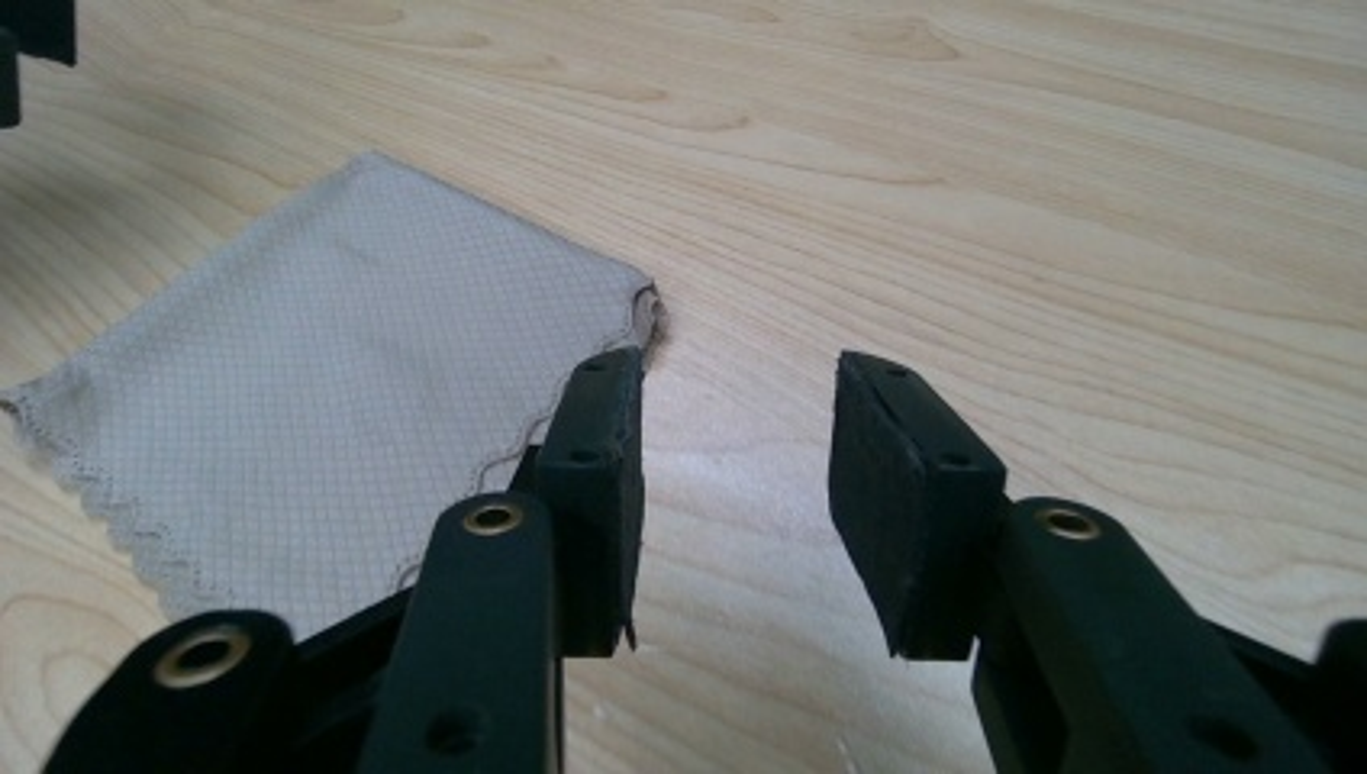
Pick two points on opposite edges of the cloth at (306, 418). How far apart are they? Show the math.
Physical span: about 13.4 cm
Edges: (116, 545), (572, 242)
Apparent span = sqrt((572 - 116)^2 + (545 - 242)^2) = 547 px
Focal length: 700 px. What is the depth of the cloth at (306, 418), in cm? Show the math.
Distance from the camera = focal length * physical span / apparent span = 700 * 13.4 / 547 = 17.1 cm
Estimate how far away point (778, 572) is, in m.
0.144
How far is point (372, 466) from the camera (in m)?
0.168
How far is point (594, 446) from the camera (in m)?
0.078
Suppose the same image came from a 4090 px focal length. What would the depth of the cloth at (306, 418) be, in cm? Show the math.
Distance from the camera = focal length * physical span / apparent span = 4090 * 13.4 / 547 = 100.2 cm
